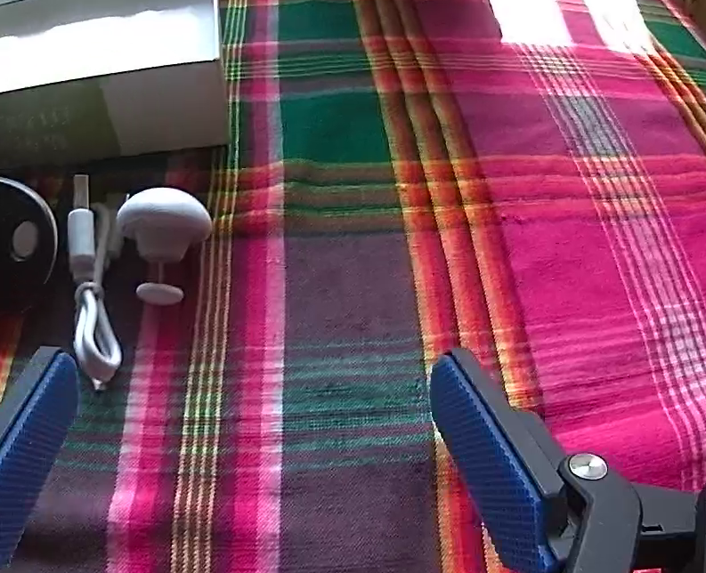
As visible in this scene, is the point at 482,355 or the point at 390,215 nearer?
the point at 482,355

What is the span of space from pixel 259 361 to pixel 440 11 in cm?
19.5

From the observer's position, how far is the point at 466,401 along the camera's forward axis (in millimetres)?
104

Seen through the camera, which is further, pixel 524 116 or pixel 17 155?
pixel 524 116

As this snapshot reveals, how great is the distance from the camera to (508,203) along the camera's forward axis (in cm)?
17.5

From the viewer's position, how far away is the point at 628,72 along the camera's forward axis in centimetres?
22.7

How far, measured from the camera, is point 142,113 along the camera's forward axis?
15.9 cm

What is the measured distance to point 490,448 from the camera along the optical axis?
0.301 feet

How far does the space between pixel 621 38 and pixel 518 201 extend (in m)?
0.151

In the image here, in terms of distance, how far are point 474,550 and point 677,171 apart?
0.164 meters

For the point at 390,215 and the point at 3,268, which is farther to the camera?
the point at 390,215

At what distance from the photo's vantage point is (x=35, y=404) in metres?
0.086

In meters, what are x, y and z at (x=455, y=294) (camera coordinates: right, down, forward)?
(0.029, 0.003, 0.155)

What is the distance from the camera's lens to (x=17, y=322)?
5.46 inches

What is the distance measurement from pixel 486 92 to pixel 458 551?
6.56 inches

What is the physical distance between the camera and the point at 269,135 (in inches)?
7.26

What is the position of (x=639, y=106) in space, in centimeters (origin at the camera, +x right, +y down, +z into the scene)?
(13.2, -7.4, 21.3)

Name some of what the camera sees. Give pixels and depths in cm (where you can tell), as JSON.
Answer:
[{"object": "white cable", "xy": [93, 301]}, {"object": "open box", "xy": [111, 114], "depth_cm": 15.6}]
